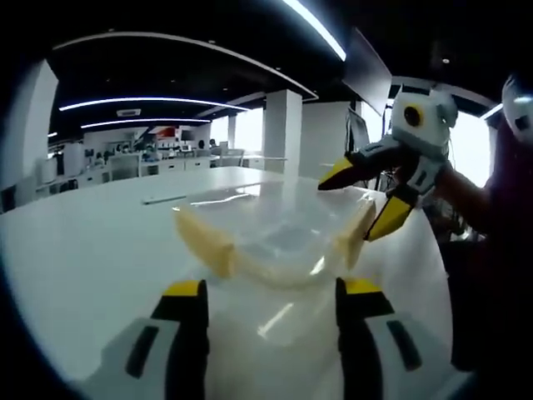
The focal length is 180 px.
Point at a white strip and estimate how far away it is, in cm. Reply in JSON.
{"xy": [236, 107], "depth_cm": 538.5}
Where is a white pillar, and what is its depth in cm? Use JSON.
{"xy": [281, 137], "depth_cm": 455.0}
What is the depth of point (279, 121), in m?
4.506
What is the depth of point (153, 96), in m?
3.525
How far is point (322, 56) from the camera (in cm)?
246.8
